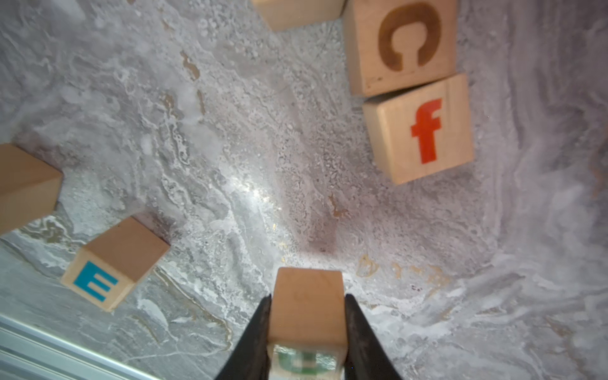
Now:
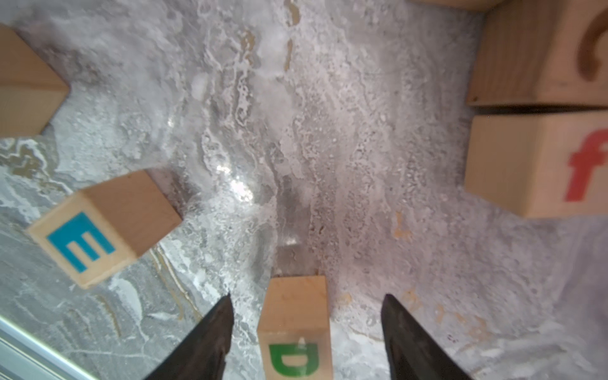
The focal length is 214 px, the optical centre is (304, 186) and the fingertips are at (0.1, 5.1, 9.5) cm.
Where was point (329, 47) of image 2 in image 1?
[229, 86]
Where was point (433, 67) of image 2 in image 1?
[315, 75]
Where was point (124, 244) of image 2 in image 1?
[123, 275]
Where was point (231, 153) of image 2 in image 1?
[186, 187]
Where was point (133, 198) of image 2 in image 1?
[125, 240]
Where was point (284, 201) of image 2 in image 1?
[238, 211]
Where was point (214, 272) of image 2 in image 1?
[207, 279]
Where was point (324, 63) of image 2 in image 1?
[229, 99]
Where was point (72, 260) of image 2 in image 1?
[94, 294]
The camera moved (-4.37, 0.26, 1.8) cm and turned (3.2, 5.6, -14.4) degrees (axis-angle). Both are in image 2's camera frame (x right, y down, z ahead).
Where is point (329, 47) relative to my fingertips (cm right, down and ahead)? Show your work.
In image 1: (229, 86)
Lens distortion: small
Corrected for the turn = (229, 86) rotated by (-3.2, -5.6, 14.4) degrees = (234, 79)
Disparity in x = 234 - 329 = -95 px
Pixels from centre = 234 - 304 = -70 px
Depth = (focal length × move right - pixels from centre × move ahead) / disparity = (214 × (-4.37) - (-70) × 1.8) / (-95) = (-935.18 - (-126)) / (-95) = -809.18 / (-95) = 8.5 cm
Right of the camera ≈ 1.0 cm
Down from the camera ≈ -5.1 cm
From the fingertips = (right, down, depth) - fingertips = (1.0, -5.1, 8.5) - (0.1, 5.1, 9.5) = (0.9, -10.2, -1.0) cm
Between the fingers? no
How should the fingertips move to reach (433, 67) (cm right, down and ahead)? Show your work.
In image 1: (315, 75)
Lens distortion: small
Corrected for the turn = (315, 75) rotated by (-3.2, -5.6, 14.4) degrees = (319, 94)
Disparity in x = 319 - 433 = -114 px
Pixels from centre = 319 - 304 = 15 px
Depth = (focal length × move right - pixels from centre × move ahead) / disparity = (214 × (-4.37) - 15 × 1.8) / (-114) = (-935.18 - 27) / (-114) = -962.18 / (-114) = 8.4 cm
Right of the camera ≈ 5.1 cm
Down from the camera ≈ -4.4 cm
From the fingertips = (right, down, depth) - fingertips = (5.1, -4.4, 8.4) - (0.1, 5.1, 9.5) = (5.0, -9.5, -1.1) cm
Between the fingers? no
